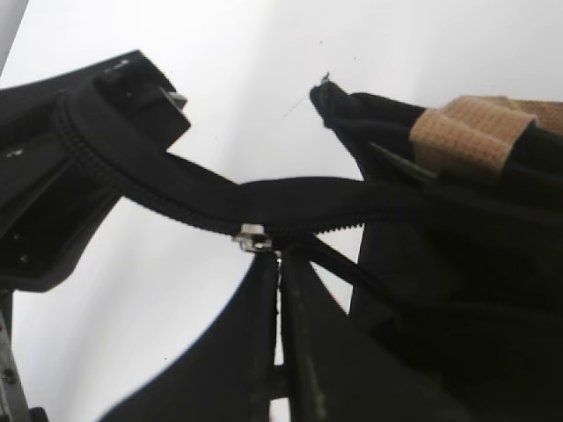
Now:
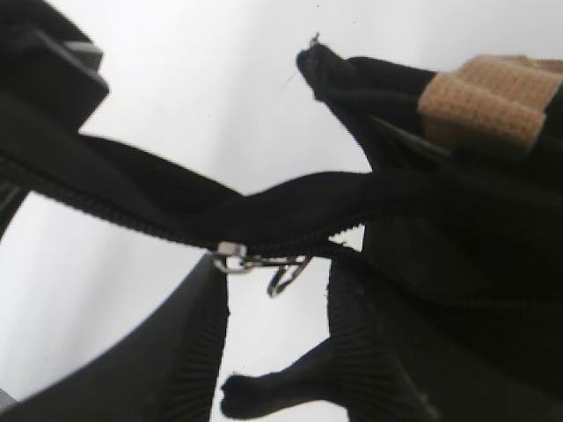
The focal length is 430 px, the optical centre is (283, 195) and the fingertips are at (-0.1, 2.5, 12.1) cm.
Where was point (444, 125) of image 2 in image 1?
[431, 152]
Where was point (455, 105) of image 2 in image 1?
[439, 135]
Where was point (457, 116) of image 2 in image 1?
[441, 144]
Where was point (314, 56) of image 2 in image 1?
[325, 91]
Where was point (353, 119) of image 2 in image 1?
[354, 143]
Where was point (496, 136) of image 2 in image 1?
[472, 161]
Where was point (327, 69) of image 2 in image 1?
[335, 102]
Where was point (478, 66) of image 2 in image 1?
[462, 105]
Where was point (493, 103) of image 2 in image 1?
[470, 135]
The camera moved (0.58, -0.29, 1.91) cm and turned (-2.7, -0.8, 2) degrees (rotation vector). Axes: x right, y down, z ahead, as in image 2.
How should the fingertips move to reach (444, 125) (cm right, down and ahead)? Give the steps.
In image 1: (431, 152)
Lens distortion: small
Corrected for the turn = (431, 152) rotated by (2.7, 0.8, -2) degrees = (437, 126)
Parallax in x = 437 - 444 = -7 px, too small to triangulate
Estimated depth ≈ 10.6 cm
Right of the camera = (x - centre x) * depth / focal length = (444 - 283) * 10.6 / 430 = 4.0 cm
Down from the camera = (y - centre y) * depth / focal length = (125 - 195) * 10.6 / 430 = -1.7 cm
Offset = (right, down, depth) - fingertips = (4.0, -1.7, 10.6) - (-0.1, 2.5, 12.1) = (4.1, -4.2, -1.5) cm
Would the fingertips close on that exact spot? no
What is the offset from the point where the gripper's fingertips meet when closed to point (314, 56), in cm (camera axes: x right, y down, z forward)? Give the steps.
In image 1: (325, 91)
Lens distortion: small
Corrected for the turn = (325, 91) rotated by (2.7, 0.8, -2) degrees = (328, 68)
Parallax in x = 328 - 314 = 14 px
Pixels from centre = 328 - 283 = 45 px
Depth = (focal length * move right - pixels from centre * move ahead) / parallax = (430 * 0.58 - 45 * 1.91) / 14 = (249.4 - 85.95) / 14 = 163.45 / 14 = 11.7 cm
Right of the camera = (x - centre x) * depth / focal length = (314 - 283) * 11.7 / 430 = 0.8 cm
Down from the camera = (y - centre y) * depth / focal length = (56 - 195) * 11.7 / 430 = -3.8 cm
Offset = (right, down, depth) - fingertips = (0.8, -3.8, 11.7) - (-0.1, 2.5, 12.1) = (0.9, -6.3, -0.4) cm
Would the fingertips close on that exact spot? no
